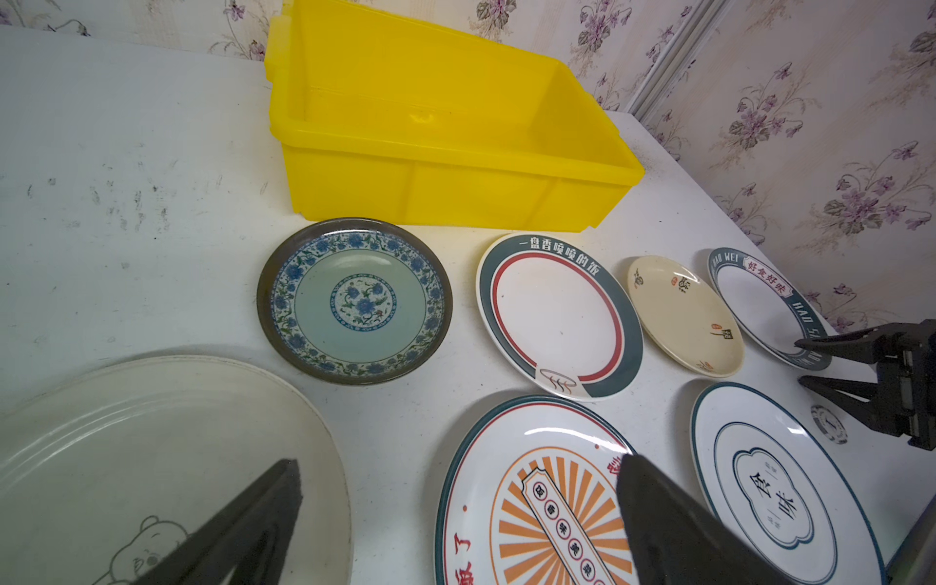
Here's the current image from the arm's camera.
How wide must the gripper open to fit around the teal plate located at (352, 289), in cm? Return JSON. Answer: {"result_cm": 14.8}
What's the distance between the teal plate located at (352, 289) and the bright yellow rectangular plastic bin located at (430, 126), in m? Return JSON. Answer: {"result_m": 0.273}
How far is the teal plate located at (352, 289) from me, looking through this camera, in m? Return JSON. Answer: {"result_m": 0.279}
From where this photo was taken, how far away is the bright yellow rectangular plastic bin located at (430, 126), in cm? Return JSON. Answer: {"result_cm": 44.9}
